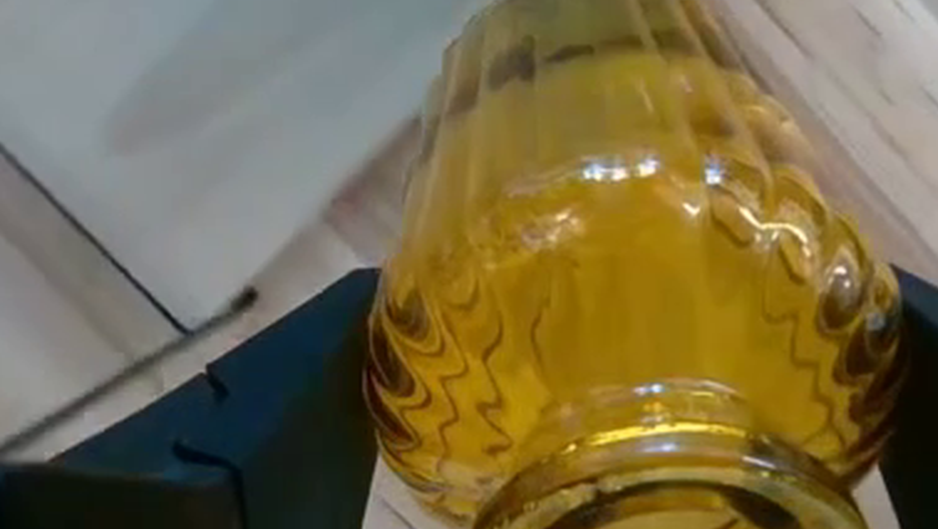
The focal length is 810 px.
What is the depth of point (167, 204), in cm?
26.1
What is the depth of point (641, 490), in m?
0.070
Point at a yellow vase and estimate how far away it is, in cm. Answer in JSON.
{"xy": [634, 371], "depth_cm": 7.4}
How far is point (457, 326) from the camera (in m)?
0.076
